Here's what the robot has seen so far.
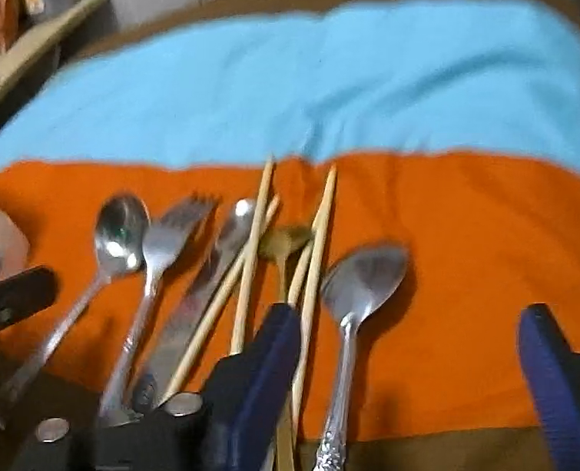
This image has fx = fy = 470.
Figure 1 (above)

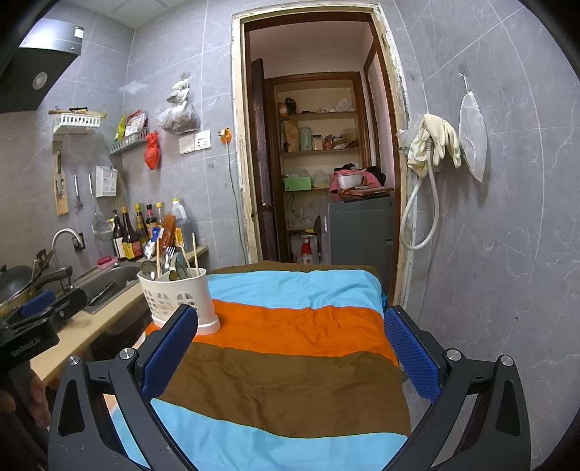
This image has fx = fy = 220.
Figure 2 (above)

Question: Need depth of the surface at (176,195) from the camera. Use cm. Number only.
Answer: 100.7

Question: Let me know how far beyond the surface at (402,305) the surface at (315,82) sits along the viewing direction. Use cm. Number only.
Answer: 82.3

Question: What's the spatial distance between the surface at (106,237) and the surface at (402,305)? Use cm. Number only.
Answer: 158.1

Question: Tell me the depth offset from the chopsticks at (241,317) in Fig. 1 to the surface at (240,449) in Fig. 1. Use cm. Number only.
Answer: -12.8

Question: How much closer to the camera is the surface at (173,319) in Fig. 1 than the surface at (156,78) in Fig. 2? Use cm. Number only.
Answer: 60.4

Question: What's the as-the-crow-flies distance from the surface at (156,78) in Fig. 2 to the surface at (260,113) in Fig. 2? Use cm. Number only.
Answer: 86.3

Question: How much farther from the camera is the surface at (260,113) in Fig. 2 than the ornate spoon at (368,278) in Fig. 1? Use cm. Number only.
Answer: 131.4

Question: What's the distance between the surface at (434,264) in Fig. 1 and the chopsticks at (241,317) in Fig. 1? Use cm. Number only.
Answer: 8.9

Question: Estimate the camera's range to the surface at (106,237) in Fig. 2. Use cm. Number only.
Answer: 87.9

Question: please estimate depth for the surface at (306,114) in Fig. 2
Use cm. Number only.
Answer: 197.5

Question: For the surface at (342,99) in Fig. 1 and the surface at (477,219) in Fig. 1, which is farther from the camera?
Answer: surface at (342,99) in Fig. 1

